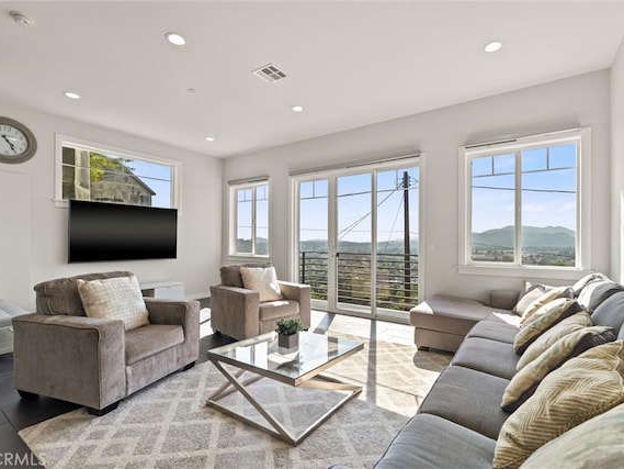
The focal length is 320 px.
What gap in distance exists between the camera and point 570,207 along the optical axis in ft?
10.1

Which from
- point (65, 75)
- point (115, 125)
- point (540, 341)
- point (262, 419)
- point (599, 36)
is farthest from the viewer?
point (115, 125)

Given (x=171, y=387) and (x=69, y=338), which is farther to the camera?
(x=171, y=387)

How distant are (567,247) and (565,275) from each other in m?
0.29

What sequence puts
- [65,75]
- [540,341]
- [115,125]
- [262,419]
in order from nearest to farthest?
[540,341] < [262,419] < [65,75] < [115,125]

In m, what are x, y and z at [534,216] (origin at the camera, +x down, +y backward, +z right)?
(-0.19, -3.29, 2.40)

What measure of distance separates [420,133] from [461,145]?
0.55m

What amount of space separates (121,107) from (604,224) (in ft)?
17.5

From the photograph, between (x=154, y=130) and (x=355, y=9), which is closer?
(x=355, y=9)

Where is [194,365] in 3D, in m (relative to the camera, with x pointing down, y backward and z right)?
(1.15, -2.83, -1.02)

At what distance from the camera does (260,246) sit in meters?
5.84

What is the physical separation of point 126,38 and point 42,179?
2633 mm

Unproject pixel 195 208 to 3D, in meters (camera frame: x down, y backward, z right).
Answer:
(-0.48, -5.87, -2.11)

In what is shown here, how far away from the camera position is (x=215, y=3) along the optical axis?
85.8 inches

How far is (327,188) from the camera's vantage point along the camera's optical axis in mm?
4927

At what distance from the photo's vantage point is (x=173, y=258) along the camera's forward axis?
544cm

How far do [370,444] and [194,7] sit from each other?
9.76 ft

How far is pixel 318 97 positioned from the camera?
355 centimetres

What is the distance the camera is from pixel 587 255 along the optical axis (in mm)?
2917

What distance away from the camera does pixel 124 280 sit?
2.69m

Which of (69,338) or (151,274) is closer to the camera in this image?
(69,338)

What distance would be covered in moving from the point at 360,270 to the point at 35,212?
13.9 ft

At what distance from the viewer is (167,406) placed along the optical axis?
2.16 metres
